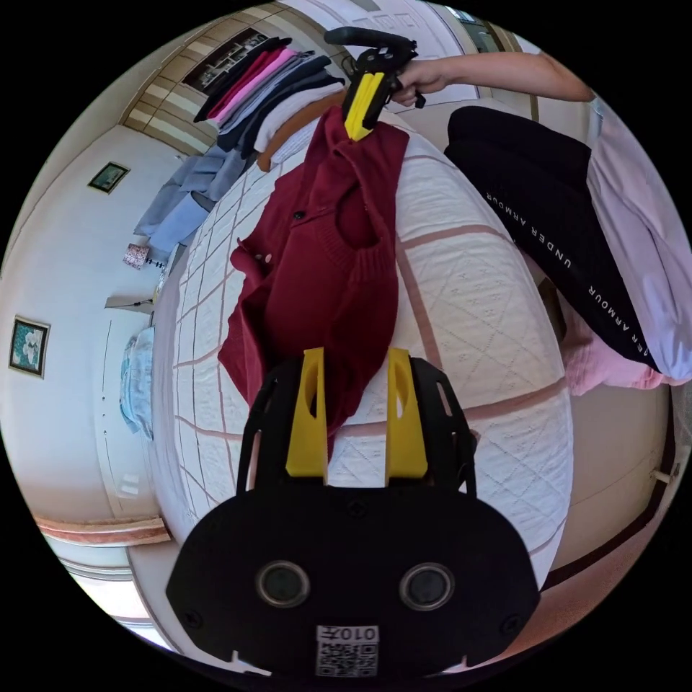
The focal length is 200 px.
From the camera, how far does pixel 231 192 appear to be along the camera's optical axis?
0.682 m

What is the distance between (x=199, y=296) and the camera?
1.943 ft

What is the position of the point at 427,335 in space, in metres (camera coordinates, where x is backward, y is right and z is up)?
(-0.205, 0.085, 0.018)

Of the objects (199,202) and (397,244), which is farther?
(199,202)

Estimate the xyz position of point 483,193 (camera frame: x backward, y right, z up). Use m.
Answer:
(-0.289, 0.285, 0.334)

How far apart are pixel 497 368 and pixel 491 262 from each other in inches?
4.78

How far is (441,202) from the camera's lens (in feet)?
0.712

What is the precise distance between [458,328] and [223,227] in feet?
2.773

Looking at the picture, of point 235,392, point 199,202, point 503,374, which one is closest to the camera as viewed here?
point 503,374

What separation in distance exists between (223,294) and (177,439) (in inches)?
24.69

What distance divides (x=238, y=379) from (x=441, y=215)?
0.418 metres

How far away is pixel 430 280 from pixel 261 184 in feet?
2.256

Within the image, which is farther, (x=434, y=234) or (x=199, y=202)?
(x=199, y=202)

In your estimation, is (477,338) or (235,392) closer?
(477,338)

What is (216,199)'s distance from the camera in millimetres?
1433

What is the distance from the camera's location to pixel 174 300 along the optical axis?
2.755 feet

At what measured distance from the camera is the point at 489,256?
0.614ft

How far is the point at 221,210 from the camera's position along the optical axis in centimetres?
68.0

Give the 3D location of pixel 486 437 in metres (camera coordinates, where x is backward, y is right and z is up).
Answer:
(-0.163, 0.136, -0.084)

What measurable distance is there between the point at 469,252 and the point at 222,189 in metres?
2.562

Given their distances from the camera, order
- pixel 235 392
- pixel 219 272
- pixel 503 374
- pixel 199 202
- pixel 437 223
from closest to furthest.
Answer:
pixel 503 374 < pixel 437 223 < pixel 235 392 < pixel 219 272 < pixel 199 202

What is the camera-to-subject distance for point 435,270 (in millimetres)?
209

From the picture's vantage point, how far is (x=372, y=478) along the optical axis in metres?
0.211
